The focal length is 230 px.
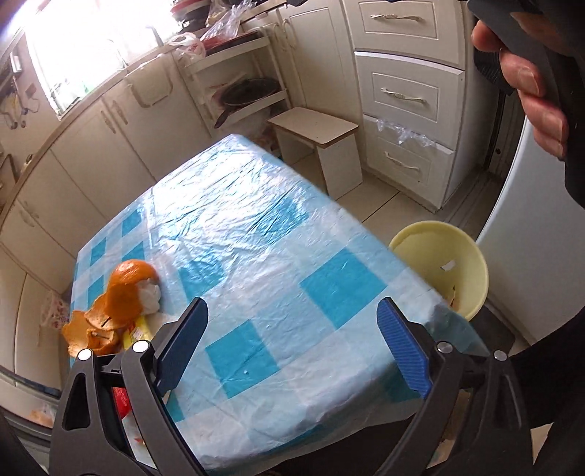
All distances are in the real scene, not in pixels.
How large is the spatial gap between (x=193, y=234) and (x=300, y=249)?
15.6cm

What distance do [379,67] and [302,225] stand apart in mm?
543

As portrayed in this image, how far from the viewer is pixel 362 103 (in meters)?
0.607

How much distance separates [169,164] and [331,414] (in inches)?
47.01

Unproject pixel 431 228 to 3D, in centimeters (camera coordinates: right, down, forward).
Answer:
(28.4, -1.9, 39.4)

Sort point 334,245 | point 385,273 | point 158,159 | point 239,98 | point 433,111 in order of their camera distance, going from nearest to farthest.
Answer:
point 385,273
point 334,245
point 433,111
point 239,98
point 158,159

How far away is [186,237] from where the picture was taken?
289 mm

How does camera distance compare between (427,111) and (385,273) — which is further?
(427,111)

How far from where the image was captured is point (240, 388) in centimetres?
15.5

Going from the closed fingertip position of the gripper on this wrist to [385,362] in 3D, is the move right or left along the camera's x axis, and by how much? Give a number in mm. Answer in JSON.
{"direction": "right", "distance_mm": 69}

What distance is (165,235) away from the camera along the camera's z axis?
305 millimetres

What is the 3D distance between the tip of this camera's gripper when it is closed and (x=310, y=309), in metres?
0.062

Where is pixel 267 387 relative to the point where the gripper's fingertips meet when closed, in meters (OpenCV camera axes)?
(-0.019, 0.085, 0.020)

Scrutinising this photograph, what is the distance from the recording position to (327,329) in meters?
0.169

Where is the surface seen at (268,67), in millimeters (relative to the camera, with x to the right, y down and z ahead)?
(-105, -792, 830)

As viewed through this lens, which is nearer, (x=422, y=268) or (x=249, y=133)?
(x=422, y=268)

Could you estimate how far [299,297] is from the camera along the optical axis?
195 millimetres

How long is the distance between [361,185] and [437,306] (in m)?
0.777

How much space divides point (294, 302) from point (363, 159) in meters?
0.770

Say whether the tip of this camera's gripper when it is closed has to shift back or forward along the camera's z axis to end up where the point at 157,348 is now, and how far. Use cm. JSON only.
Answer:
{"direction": "back", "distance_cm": 6.2}

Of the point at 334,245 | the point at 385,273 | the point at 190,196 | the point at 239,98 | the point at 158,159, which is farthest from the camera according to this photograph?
the point at 158,159

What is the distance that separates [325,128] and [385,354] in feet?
2.406

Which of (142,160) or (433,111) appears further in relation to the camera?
(142,160)

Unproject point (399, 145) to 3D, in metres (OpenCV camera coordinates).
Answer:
(0.328, -0.279, 0.586)

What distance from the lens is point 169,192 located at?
1.245 feet

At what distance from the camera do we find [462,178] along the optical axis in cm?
60.5

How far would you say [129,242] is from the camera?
32.5 cm
